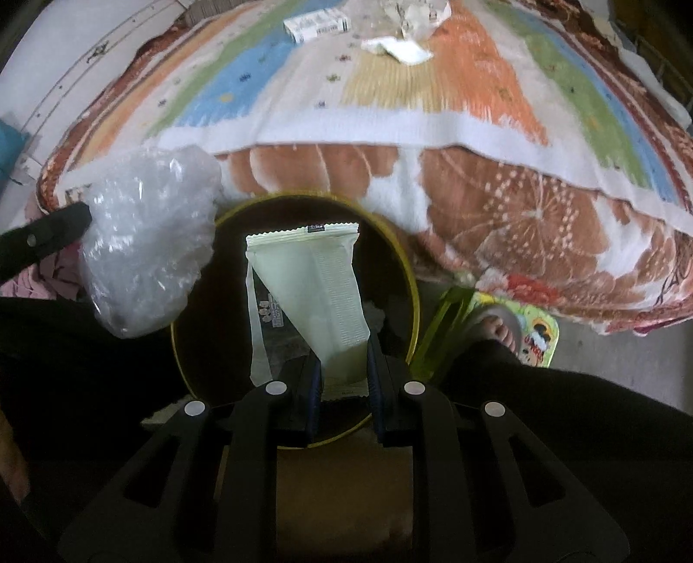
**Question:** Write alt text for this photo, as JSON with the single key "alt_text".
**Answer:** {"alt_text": "A black gripper holding a pale wrapper above a round bin, beside a surface covered in striped and floral cloth"}

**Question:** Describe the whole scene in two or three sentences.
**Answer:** A dark gripper holds a pale, crimped wrapper over a round, dark bin with a yellow rim. Behind it is a surface covered with a striped, multicoloured cloth and a brown floral one, with a small box and some crumpled wrapping on top. Another dark gripper-like part at the left holds a bundle of clear, crinkled plastic.

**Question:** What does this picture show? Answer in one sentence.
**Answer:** It shows a gripper's view of a pale wrapper being held over a round bin next to a surface draped in colourful cloth.

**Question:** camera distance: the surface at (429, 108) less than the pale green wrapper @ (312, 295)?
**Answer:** No

